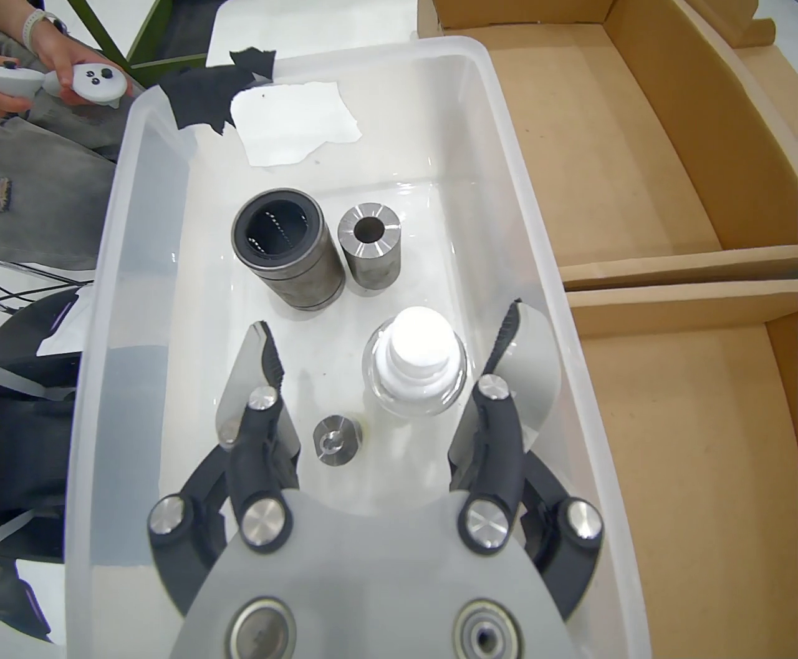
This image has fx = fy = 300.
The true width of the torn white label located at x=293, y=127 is 1.8 inches.
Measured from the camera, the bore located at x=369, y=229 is 7.2 inches away.
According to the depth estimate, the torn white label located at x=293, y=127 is 7.4 inches from the camera.
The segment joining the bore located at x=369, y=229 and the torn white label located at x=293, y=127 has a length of 3.3 inches.
